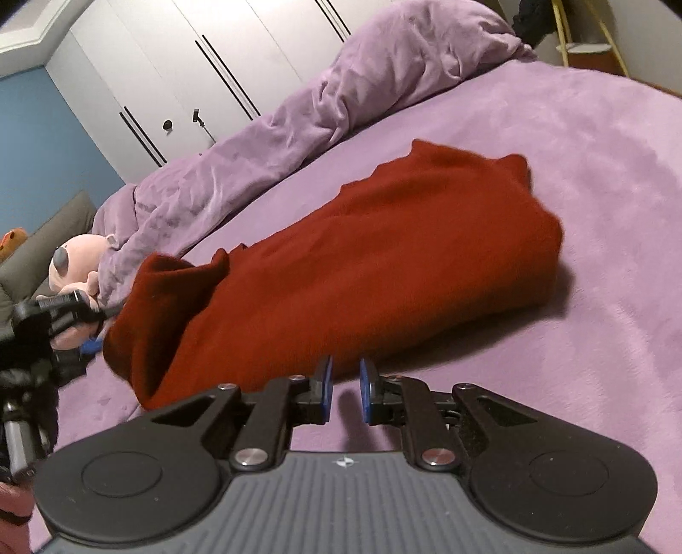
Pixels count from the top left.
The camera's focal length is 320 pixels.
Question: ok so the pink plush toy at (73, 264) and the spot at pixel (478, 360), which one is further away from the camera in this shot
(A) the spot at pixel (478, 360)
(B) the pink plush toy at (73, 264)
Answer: (B)

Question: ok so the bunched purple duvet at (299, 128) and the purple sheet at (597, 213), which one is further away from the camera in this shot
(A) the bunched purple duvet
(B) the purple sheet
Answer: (A)

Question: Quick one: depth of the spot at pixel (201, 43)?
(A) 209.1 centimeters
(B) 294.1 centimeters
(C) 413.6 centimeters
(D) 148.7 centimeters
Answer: (D)

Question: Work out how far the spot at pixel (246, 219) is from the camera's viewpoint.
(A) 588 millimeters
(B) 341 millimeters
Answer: (A)

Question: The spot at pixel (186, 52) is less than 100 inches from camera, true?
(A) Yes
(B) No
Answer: (A)

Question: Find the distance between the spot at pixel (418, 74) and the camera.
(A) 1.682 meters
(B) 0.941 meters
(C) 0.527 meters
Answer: (C)

